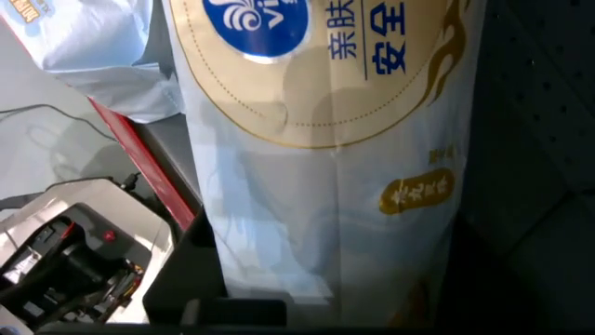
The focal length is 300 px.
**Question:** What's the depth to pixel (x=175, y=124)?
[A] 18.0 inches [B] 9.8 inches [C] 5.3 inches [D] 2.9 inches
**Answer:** [B]

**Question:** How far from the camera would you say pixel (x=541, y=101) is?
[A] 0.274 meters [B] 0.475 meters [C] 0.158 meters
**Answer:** [A]

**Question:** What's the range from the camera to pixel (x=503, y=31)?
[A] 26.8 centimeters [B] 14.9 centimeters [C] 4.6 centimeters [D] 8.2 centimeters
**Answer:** [A]

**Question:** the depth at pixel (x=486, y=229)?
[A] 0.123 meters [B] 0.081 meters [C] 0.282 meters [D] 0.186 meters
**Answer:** [C]

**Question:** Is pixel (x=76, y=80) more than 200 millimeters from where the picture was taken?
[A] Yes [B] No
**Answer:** [B]

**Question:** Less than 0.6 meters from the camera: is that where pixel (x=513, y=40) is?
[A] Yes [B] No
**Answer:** [A]

